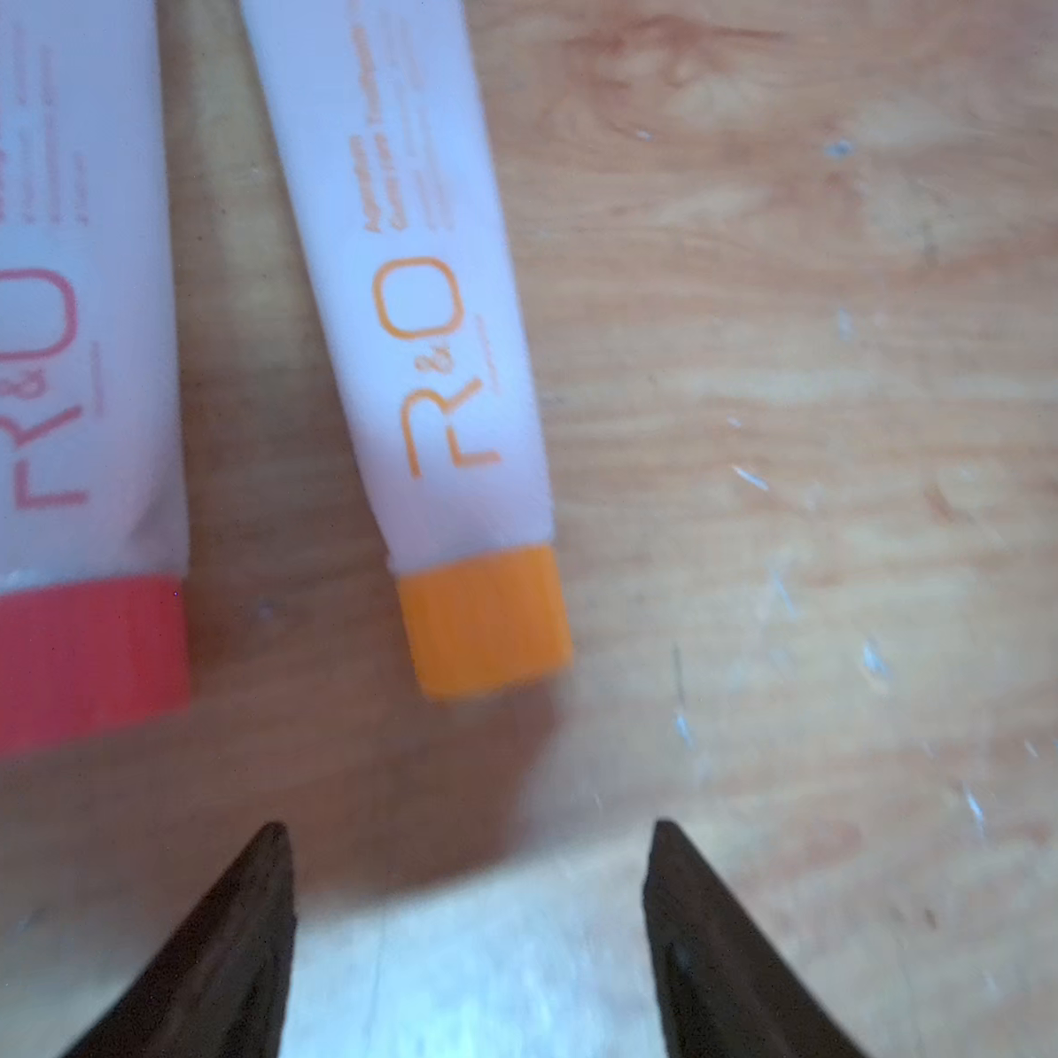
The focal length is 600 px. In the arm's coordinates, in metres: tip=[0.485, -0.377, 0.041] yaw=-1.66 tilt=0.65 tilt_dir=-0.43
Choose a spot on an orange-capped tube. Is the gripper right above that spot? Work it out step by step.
Orange-capped tube: at (435, 367)
Spot straight below the gripper: (436, 814)
Error right in the image ≈ -0.006 m
Error up in the image ≈ 0.074 m
Image right, in the arm's axes = (cos(yaw), sin(yaw)) = (cos(-1.66), sin(-1.66)) = (-0.089, -0.996)
Image up, in the arm's axes = (-sin(yaw), cos(yaw)) = (0.996, -0.089)
Move = error right × image right + error up × image up = -0.006 × (-0.089, -0.996) + 0.074 × (0.996, -0.089) = (0.074, -0.001) m
New position = tip + move = (0.485, -0.377) + (0.074, -0.001) = (0.559, -0.378) m
Length of the move = √(0.074² + (-0.001)²) = 0.074 m
Lined up (within 0.02 m)? 0.074 ≥ 0.02, so no
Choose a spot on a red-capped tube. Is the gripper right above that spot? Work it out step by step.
Red-capped tube: at (39, 367)
Spot straight below the gripper: (436, 814)
Error right in the image ≈ -0.062 m
Error up in the image ≈ 0.069 m
Image right, in the arm's axes = (cos(yaw), sin(yaw)) = (cos(-1.66), sin(-1.66)) = (-0.089, -0.996)
Image up, in the arm's axes = (-sin(yaw), cos(yaw)) = (0.996, -0.089)
Move = error right × image right + error up × image up = -0.062 × (-0.089, -0.996) + 0.069 × (0.996, -0.089) = (0.074, 0.056) m
New position = tip + move = (0.485, -0.377) + (0.074, 0.056) = (0.559, -0.321) m
Length of the move = √(0.074² + 0.056²) = 0.093 m
Lined up (within 0.02 m)? 0.093 ≥ 0.02, so no
